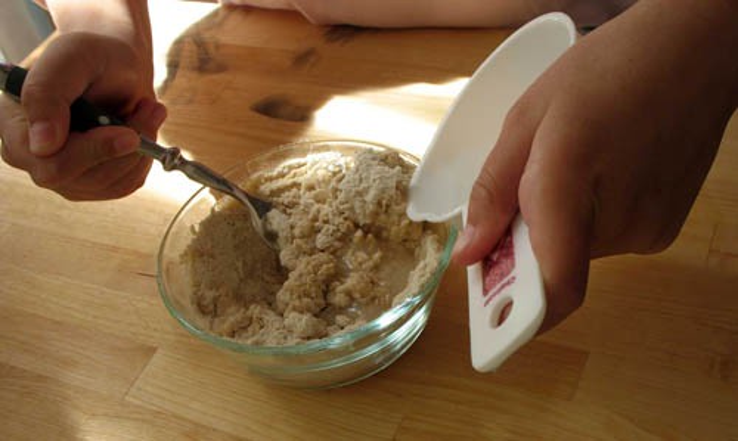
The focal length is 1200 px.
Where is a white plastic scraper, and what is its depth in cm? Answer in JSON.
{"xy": [464, 170], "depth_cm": 72.8}
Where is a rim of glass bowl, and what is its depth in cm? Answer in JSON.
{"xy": [328, 339], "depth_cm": 67.1}
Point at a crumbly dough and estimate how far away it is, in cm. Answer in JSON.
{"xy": [315, 252], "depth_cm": 74.8}
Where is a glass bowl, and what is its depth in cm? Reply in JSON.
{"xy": [313, 353], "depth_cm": 67.4}
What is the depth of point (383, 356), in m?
0.705
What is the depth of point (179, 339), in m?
0.768
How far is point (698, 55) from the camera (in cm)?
62.2
